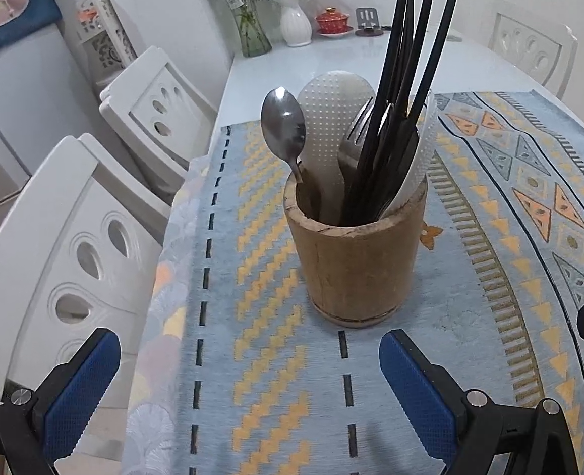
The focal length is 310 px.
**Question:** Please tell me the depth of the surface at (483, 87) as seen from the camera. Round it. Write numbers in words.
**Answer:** fifty-one centimetres

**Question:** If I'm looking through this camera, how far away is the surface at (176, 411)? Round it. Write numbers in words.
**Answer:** twenty-three centimetres

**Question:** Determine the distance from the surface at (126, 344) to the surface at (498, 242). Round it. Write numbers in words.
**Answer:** forty-three centimetres

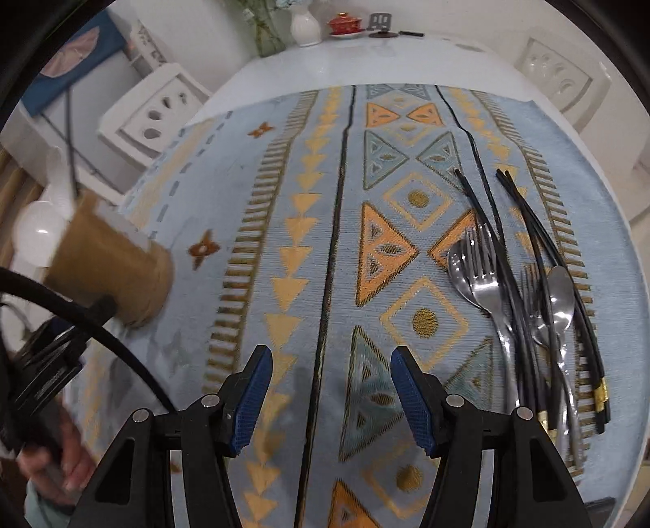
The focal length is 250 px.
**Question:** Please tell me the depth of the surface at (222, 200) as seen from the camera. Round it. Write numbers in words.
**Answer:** twenty-four centimetres

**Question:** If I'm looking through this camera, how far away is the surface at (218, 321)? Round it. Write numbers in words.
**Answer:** eighteen centimetres

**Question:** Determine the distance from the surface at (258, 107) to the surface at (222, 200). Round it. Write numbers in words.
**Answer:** twenty-four centimetres

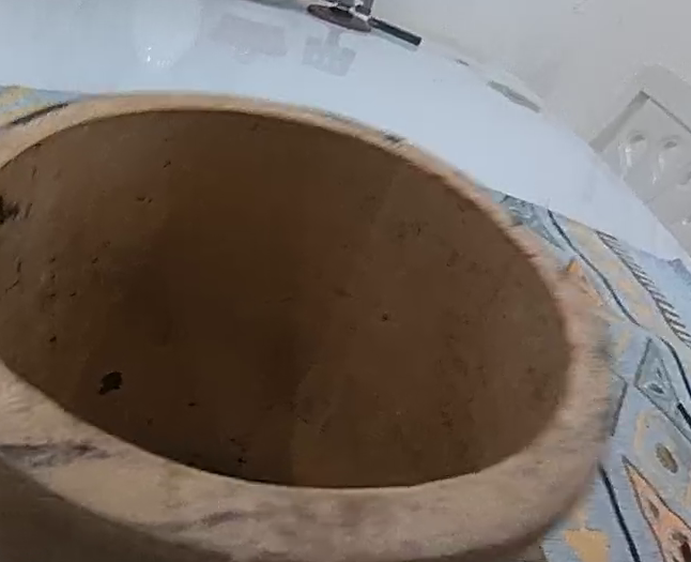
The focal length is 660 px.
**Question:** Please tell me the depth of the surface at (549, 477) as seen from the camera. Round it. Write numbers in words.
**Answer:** six centimetres

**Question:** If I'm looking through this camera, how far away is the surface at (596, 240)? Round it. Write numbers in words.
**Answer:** fifty-five centimetres

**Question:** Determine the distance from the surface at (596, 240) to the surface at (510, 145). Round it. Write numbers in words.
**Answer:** eighteen centimetres

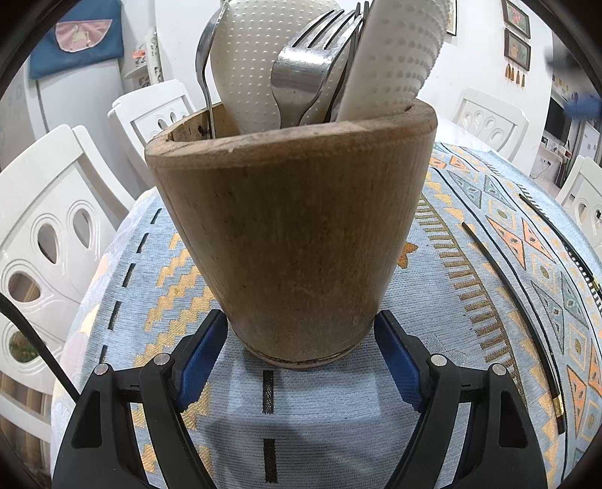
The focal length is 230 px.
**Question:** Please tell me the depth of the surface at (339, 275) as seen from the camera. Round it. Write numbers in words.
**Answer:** six centimetres

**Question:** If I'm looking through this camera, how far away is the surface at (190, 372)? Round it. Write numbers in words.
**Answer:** seven centimetres

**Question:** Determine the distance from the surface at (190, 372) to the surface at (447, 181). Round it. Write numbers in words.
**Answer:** thirty-four centimetres

